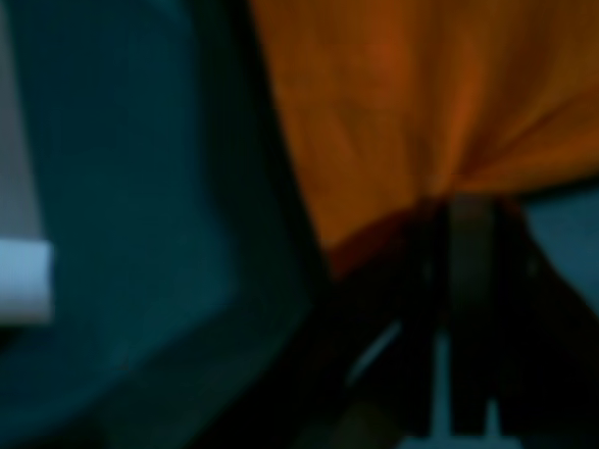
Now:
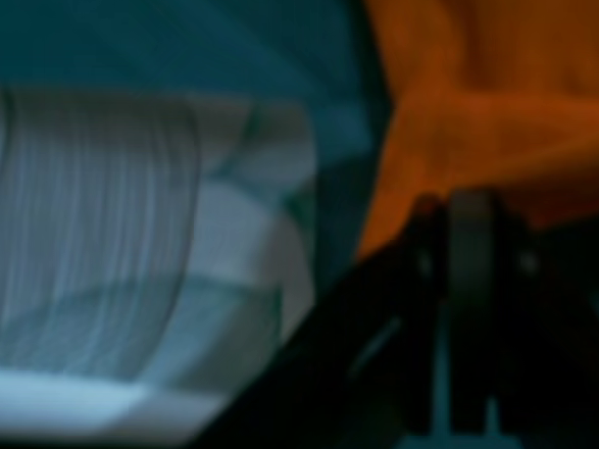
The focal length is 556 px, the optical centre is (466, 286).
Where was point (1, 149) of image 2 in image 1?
out of view
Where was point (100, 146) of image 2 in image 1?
out of view
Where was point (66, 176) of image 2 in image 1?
out of view
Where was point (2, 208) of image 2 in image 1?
out of view
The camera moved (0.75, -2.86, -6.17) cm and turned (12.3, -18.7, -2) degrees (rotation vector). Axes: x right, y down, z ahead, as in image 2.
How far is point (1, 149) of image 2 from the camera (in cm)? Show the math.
In image 1: out of view, so can't triangulate
Depth by eye ≈ 16.6 cm
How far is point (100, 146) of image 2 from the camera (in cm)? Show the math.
In image 1: out of view, so can't triangulate
Depth by eye ≈ 16.6 cm
